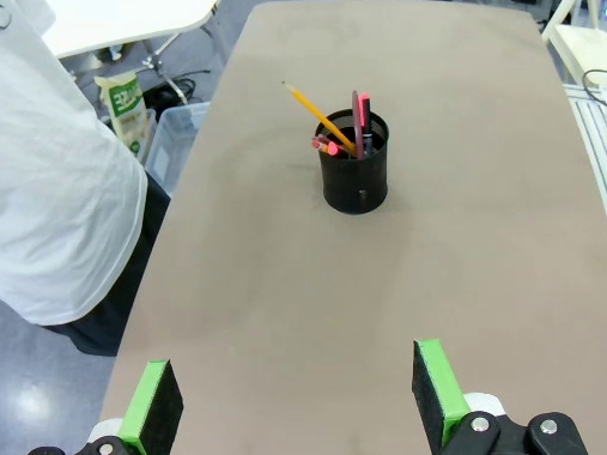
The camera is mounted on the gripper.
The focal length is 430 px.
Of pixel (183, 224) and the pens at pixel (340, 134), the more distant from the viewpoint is pixel (183, 224).
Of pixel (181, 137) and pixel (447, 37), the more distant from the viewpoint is pixel (181, 137).
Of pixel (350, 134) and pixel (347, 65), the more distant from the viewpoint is pixel (347, 65).
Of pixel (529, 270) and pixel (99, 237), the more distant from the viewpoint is pixel (99, 237).
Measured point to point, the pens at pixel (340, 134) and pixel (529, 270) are 27.1 cm apart.
